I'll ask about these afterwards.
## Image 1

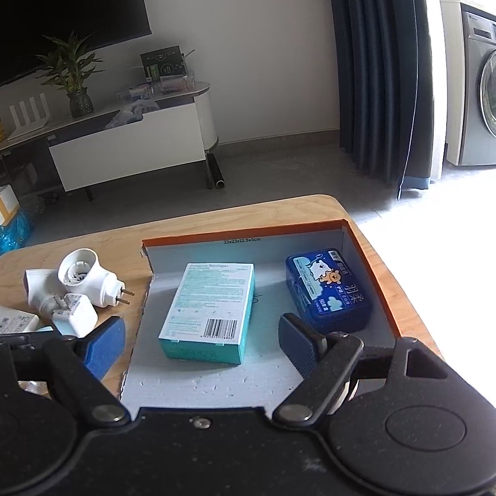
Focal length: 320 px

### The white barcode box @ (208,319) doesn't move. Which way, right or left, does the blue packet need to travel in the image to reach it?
left

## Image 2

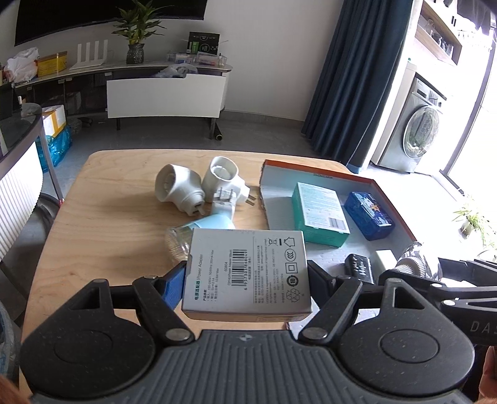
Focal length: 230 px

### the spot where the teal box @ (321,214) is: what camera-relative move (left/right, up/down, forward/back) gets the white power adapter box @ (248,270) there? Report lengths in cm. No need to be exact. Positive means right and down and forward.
10, -3, 18

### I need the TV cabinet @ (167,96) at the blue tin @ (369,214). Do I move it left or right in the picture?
right

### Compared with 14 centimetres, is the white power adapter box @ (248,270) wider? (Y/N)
N

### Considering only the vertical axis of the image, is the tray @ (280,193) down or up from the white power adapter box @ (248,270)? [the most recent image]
up

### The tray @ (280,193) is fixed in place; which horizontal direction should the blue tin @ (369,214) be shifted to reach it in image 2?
left

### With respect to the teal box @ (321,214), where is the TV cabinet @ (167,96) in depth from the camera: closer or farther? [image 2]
farther

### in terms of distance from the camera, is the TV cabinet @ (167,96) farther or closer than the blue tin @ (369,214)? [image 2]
farther

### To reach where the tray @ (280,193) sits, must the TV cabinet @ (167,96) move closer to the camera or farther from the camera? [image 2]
closer

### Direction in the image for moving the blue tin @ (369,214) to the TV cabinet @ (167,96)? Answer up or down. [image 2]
up

